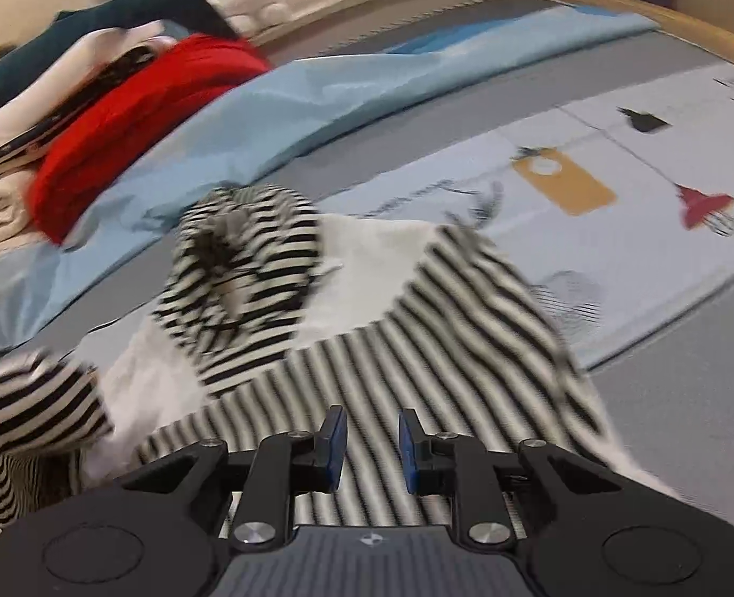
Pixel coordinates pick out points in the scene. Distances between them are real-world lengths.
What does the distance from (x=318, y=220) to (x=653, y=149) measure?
0.37 meters

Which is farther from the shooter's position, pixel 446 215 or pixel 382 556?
pixel 446 215

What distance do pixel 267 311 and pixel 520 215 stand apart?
0.796 ft

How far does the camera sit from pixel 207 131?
59.4cm

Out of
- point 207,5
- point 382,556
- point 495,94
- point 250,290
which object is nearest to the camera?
point 382,556

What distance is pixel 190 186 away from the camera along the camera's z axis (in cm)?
60.3

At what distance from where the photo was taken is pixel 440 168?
16.77 inches

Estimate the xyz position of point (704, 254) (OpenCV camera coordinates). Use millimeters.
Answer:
(271, -42, 236)

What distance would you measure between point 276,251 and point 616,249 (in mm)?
303

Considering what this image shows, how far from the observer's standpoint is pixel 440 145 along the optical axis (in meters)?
0.46

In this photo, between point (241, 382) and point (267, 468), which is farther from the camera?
point (241, 382)

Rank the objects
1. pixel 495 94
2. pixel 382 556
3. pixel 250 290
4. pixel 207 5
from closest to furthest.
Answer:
pixel 382 556 < pixel 250 290 < pixel 495 94 < pixel 207 5

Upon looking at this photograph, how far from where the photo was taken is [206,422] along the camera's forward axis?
28.7cm

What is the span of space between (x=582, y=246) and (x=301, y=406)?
252 millimetres

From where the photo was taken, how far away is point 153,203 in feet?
2.00

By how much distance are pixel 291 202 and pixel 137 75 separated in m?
0.54

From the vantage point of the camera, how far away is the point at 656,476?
0.548 ft

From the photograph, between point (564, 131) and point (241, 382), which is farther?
point (564, 131)

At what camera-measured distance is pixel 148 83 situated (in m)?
0.58

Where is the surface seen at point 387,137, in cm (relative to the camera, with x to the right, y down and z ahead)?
(2.7, -22.4, 52.5)

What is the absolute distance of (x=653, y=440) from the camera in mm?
181

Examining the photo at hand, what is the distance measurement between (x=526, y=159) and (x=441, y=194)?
0.340 ft

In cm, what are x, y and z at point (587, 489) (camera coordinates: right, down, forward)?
(4.6, 3.9, 6.7)
